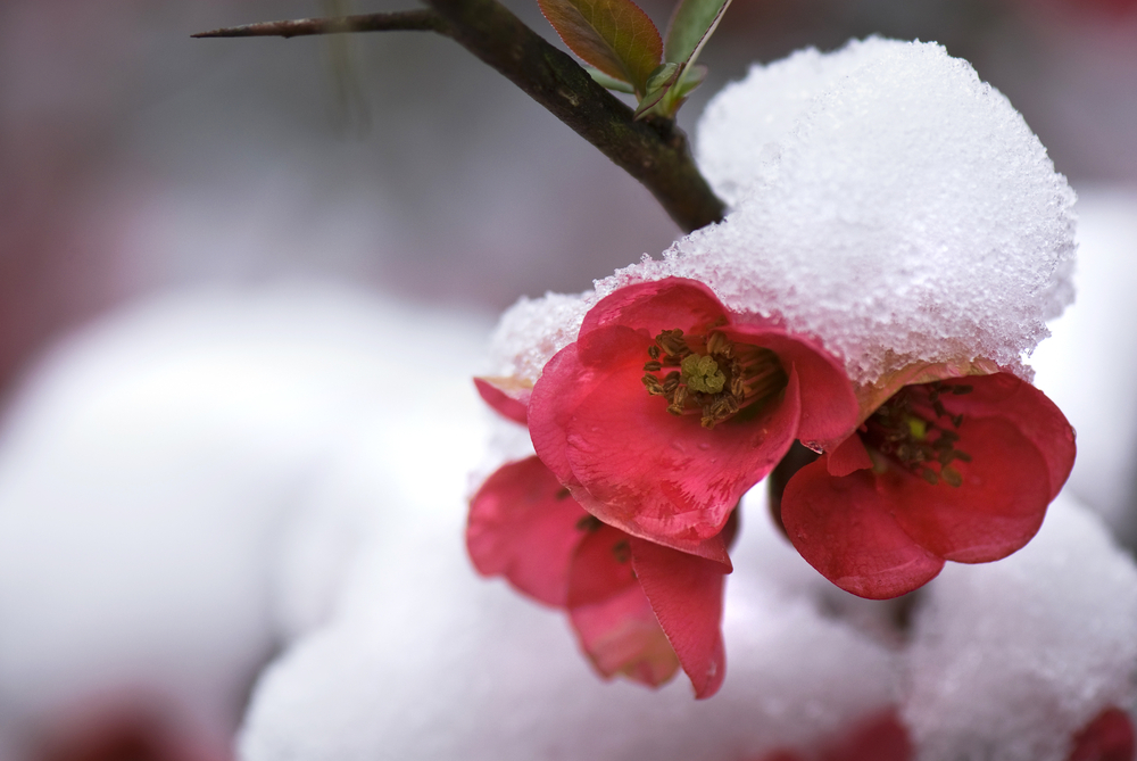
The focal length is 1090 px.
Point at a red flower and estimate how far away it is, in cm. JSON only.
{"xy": [679, 410], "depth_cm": 12.9}
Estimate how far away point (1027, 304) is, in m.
0.127
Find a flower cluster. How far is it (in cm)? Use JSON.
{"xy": [727, 432], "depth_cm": 13.1}
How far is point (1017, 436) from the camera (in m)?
0.129
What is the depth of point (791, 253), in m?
0.123
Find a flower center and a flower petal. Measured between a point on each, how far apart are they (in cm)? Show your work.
Flower center: pixel (712, 375), depth ≈ 12.9 cm
Flower petal: pixel (669, 460), depth ≈ 12.8 cm
Offset in the image plane ≈ 1.1 cm
Depth offset = 12.9 - 12.8 = 0.1 cm
Total distance = √(offset in the image plane² + depth offset²) = √(1.1² + 0.1²) = 1.1 cm
